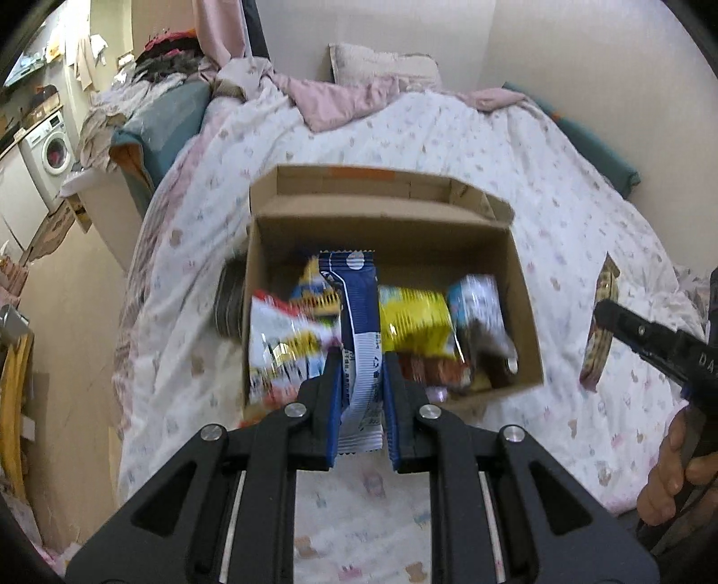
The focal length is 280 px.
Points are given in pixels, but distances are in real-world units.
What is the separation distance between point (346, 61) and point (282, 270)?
53.14 inches

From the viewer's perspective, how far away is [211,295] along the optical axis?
1.104ft

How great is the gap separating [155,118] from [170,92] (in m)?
0.217

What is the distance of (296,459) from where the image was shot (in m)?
0.065

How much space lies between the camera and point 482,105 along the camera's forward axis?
0.924m

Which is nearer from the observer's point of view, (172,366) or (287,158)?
(172,366)

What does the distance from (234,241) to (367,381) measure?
37.4 centimetres

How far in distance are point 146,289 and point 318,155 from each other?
1.432 feet

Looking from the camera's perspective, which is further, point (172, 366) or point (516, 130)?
point (516, 130)

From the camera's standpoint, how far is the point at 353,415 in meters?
0.107

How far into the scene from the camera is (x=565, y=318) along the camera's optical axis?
36.7 centimetres

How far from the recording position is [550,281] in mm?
408

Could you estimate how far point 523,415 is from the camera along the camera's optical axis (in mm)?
281

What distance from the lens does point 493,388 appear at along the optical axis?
0.970 ft

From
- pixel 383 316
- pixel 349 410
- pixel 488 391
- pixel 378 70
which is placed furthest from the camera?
pixel 378 70

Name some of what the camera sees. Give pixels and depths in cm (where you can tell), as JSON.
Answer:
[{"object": "washing machine", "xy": [50, 148]}, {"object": "white patterned duvet", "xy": [449, 135], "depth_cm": 68.9}, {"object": "open cardboard box", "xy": [521, 288], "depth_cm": 27.0}, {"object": "pink blanket", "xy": [332, 99], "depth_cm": 71.7}, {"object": "pillow", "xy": [382, 63], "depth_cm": 110.0}]

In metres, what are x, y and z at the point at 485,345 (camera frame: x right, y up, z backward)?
(0.132, -0.060, -0.269)

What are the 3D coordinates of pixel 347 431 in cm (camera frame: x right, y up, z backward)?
(-0.6, -6.1, -10.8)
